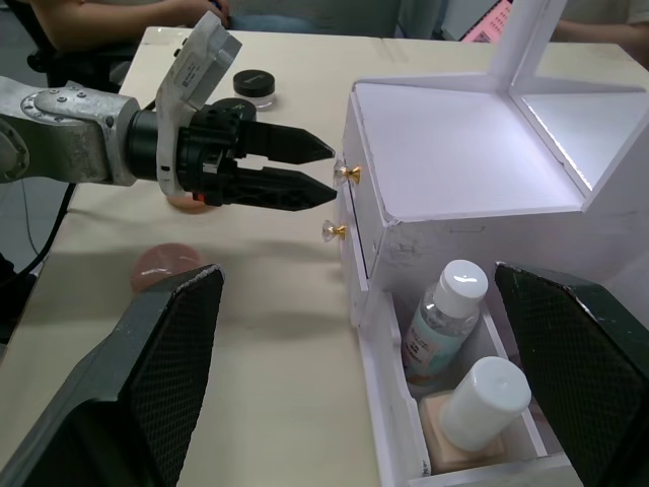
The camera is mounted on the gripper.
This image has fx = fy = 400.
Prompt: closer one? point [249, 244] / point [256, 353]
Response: point [256, 353]

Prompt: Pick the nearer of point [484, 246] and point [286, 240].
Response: point [484, 246]

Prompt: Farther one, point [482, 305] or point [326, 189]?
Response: point [326, 189]

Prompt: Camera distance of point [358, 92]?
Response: 0.294 metres

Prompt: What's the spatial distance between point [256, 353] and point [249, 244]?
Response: 0.101 metres

